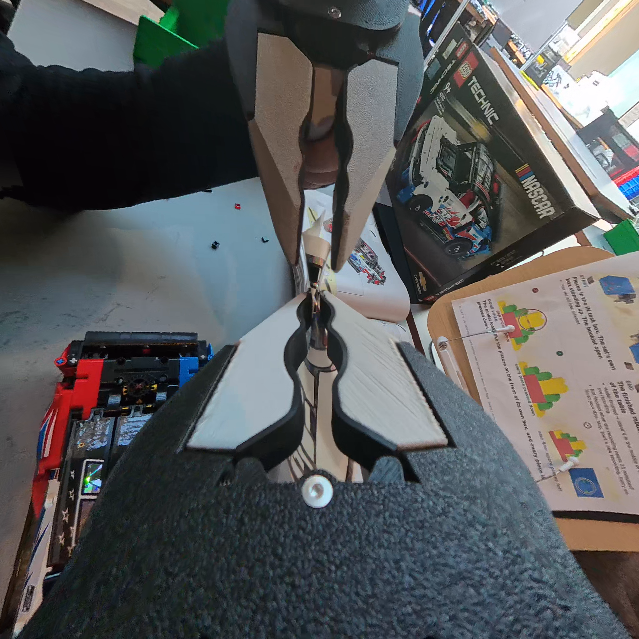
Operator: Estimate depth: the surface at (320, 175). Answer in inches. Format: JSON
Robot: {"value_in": 7.7}
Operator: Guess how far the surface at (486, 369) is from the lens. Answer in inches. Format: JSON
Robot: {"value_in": 14.8}
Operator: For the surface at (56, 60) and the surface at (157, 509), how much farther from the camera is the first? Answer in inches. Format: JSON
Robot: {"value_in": 12.6}
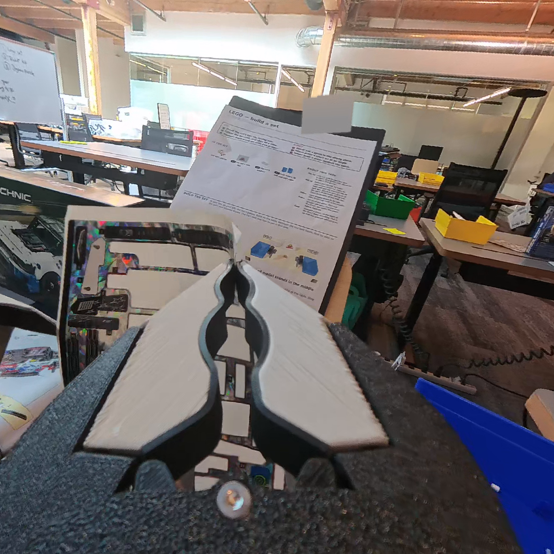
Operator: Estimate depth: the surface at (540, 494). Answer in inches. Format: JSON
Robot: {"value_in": 17.3}
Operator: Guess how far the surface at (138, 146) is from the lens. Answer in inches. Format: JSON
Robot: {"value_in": 170.0}
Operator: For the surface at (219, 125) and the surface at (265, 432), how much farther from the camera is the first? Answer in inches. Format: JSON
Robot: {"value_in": 20.4}
